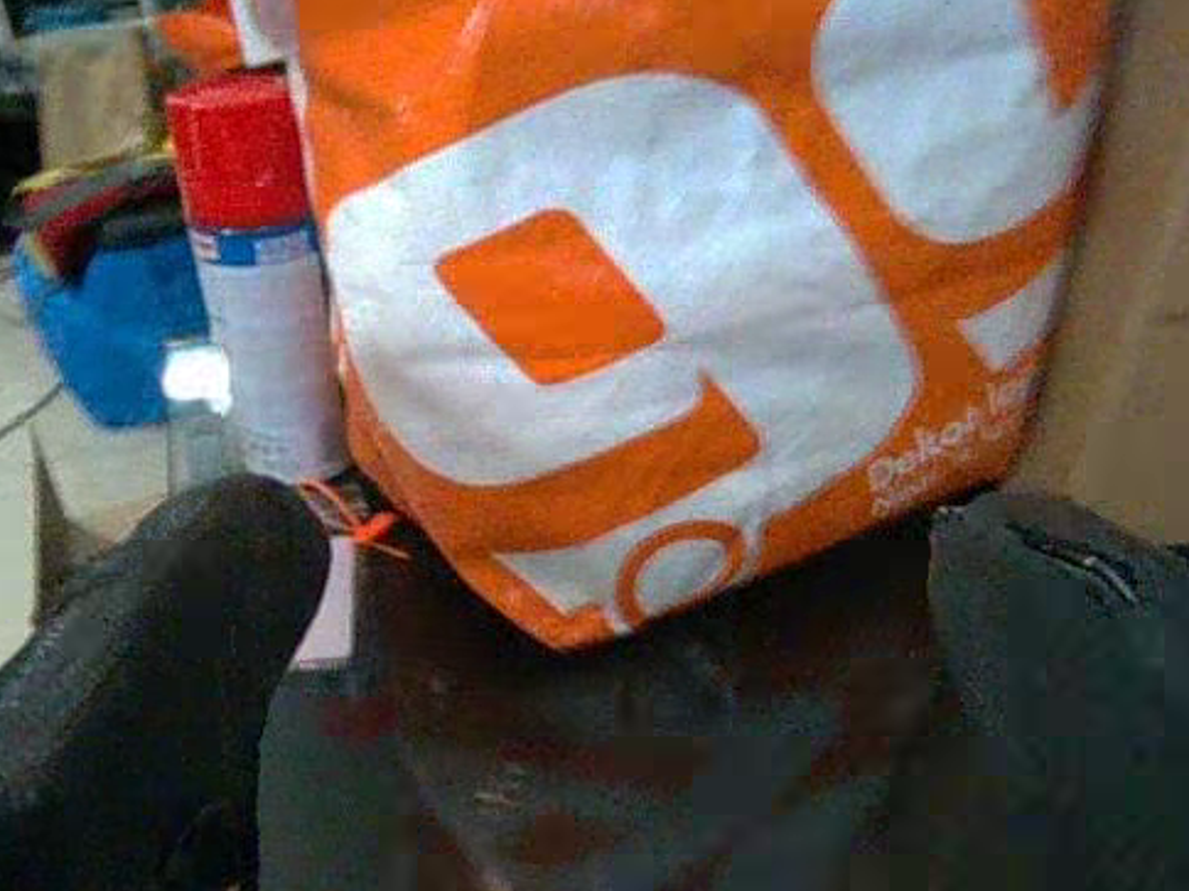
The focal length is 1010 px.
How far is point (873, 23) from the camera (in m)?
0.301
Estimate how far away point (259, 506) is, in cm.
9.0
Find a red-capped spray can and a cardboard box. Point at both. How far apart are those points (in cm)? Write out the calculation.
Red-capped spray can: at (232, 123), depth: about 38.8 cm
Cardboard box: at (1177, 425), depth: about 40.2 cm
Gap across the image: about 39.5 cm
Depth gap = 40.2 - 38.8 = 1.4 cm
Distance = sqrt(gap across the image^2 + depth gap^2) = sqrt(39.5^2 + 1.4^2) = 39.5 cm
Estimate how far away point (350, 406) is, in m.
0.403
